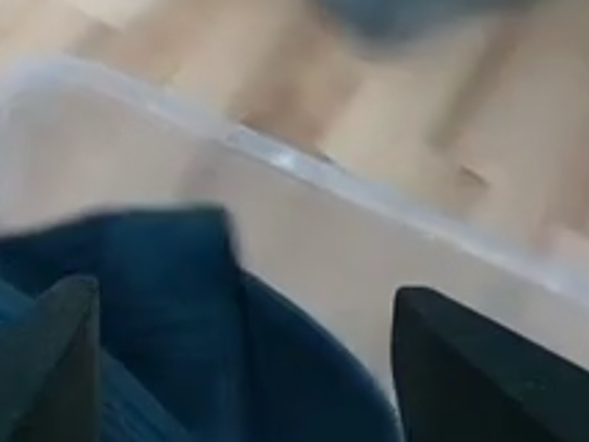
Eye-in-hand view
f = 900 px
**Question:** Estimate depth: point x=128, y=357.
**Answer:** 30.2 cm

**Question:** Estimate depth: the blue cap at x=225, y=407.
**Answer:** 31.5 cm

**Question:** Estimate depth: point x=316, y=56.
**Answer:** 53.1 cm

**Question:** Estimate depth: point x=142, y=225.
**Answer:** 30.9 cm

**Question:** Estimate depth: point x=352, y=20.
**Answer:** 53.9 cm

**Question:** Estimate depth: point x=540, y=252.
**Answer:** 49.7 cm

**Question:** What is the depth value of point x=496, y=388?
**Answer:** 8.3 cm

